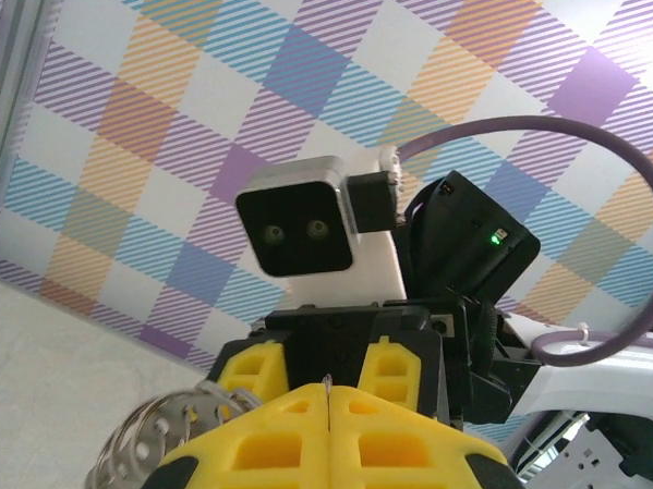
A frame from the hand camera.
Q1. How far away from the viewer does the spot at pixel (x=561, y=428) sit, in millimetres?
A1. Close to 768 mm.

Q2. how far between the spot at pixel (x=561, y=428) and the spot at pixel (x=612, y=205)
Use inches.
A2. About 16.3 in.

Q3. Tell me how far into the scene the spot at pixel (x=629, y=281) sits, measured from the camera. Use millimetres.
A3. 694 mm.

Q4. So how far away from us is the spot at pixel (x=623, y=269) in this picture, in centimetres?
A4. Around 68.6 cm.

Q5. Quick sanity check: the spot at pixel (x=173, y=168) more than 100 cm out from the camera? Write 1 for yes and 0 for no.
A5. 0

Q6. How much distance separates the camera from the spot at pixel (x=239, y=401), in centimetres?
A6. About 13.8 cm from the camera.

